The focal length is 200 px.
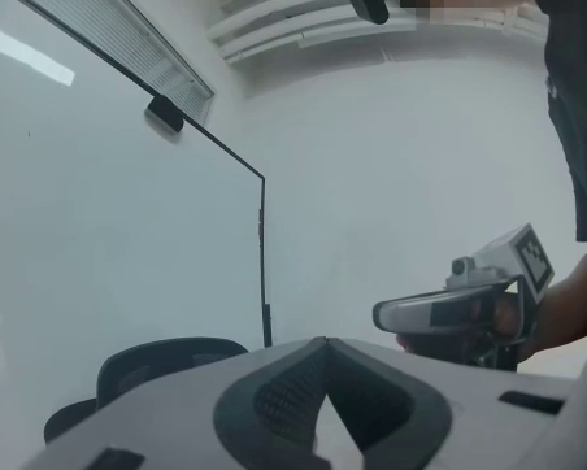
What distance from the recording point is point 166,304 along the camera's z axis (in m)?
0.438

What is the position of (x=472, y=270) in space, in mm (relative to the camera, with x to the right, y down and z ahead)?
(198, 40, 163)

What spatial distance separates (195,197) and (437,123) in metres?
1.177

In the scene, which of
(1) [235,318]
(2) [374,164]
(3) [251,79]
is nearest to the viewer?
(1) [235,318]

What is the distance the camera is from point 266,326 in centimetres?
78.3

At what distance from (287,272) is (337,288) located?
25.3cm

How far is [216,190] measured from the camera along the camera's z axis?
651 millimetres

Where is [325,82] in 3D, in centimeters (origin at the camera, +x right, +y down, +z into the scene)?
(18.6, -106.6, 116.0)

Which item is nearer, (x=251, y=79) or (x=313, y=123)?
(x=313, y=123)

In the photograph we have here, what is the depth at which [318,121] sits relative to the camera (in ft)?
3.564

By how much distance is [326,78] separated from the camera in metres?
1.167

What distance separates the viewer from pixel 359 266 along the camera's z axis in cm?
81.2

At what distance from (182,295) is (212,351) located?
19.0 centimetres

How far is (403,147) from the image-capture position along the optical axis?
2.784 feet

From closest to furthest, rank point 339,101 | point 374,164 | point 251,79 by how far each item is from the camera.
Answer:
1. point 374,164
2. point 339,101
3. point 251,79

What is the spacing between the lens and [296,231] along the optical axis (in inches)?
38.17

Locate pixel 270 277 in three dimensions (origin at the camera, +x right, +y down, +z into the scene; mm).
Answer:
(-115, 209, 969)

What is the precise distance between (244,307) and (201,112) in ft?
3.698

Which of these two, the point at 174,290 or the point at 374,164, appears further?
the point at 374,164

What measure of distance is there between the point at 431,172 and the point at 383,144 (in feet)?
0.930

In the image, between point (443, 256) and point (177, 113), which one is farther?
point (443, 256)

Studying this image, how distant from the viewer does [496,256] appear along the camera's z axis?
0.449 ft

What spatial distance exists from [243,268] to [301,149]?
0.740 m
